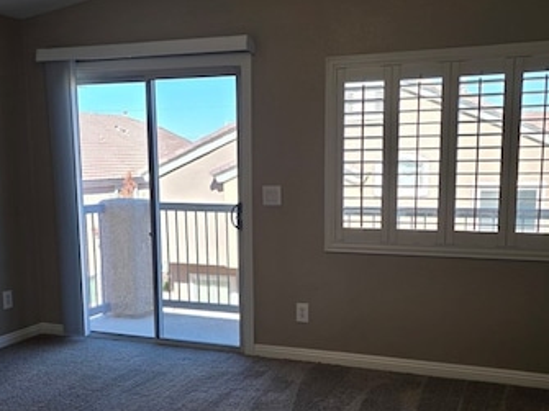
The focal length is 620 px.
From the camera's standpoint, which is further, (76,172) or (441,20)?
(76,172)

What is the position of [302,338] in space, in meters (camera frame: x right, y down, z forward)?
(0.19, 0.93, 4.23)

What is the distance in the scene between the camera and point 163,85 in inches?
179

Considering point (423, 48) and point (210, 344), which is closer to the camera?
point (423, 48)

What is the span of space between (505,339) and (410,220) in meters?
0.93

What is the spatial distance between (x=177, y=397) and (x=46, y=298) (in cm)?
193

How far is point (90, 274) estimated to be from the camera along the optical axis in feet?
16.5

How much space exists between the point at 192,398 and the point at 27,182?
238 centimetres

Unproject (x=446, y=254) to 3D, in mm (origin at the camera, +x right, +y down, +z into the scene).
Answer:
(1061, 310, 3822)

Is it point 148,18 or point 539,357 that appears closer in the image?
point 539,357

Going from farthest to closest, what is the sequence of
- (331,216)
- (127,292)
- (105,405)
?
1. (127,292)
2. (331,216)
3. (105,405)

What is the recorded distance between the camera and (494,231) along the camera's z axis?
12.2ft

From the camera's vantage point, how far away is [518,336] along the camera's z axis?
3713 mm

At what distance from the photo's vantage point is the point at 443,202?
12.5 ft

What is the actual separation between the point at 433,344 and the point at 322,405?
0.92m

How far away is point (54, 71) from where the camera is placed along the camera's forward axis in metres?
4.69

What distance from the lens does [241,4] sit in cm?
421

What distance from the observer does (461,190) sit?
3.76 metres

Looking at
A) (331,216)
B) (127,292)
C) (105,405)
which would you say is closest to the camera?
(105,405)

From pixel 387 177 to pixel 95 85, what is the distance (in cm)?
235

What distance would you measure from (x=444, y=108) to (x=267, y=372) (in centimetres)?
199

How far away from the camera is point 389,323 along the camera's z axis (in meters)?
4.00

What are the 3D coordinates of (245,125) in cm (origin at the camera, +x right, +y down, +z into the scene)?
(-20, -53, 424)
